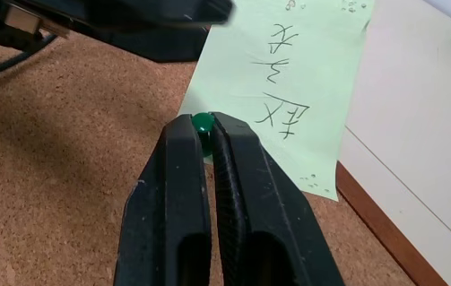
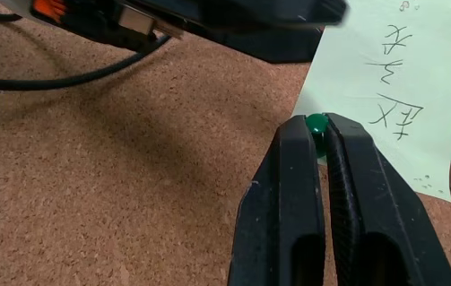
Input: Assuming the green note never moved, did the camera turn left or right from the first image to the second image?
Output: left
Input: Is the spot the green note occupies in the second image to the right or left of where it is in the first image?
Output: right
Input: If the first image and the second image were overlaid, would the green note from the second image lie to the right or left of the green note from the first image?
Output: right
